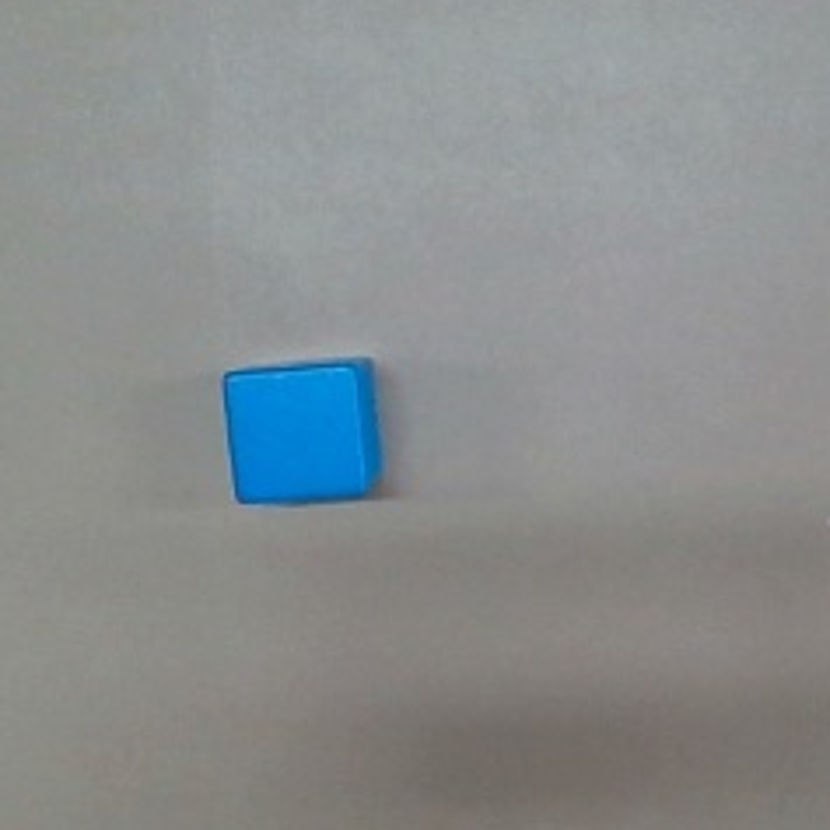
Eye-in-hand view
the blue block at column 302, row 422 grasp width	6 cm
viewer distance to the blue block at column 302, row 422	50 cm
